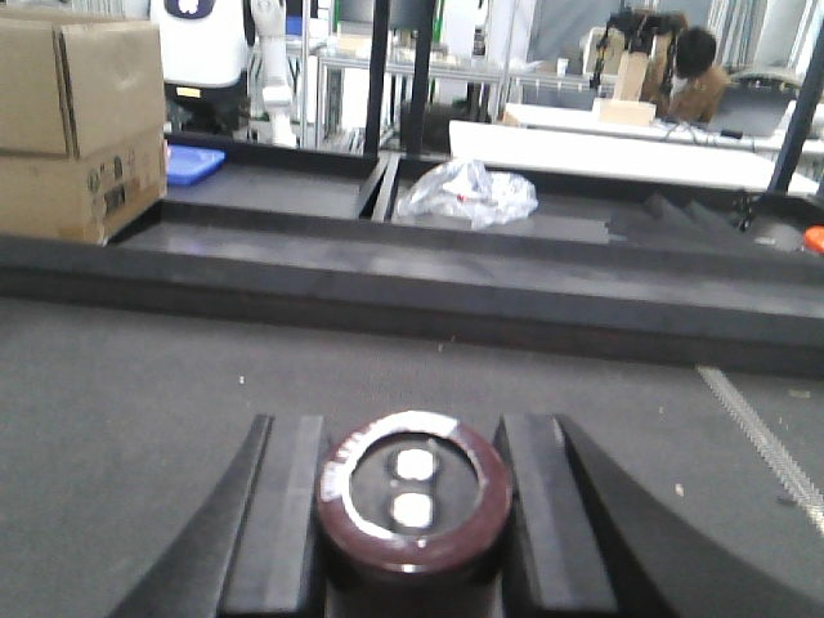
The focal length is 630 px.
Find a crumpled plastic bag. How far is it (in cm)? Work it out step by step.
Position in the image: (466, 193)
Edge pixels: (411, 187), (536, 200)
Apparent size = √((536 - 411)² + (200 - 187)²) = 126 px
Actual size ≈ 29.1 cm
Depth = focal length × actual size / apparent size = 630 × 29.1 / 126 = 145.5 cm
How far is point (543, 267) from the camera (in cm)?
93.0
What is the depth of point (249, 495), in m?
0.091
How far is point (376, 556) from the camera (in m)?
0.077
